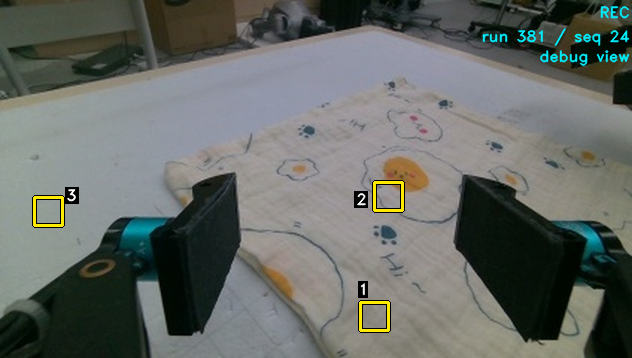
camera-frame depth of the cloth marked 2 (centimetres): 22.5
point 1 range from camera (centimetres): 15.6
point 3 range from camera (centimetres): 19.3
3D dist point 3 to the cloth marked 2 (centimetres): 21.4
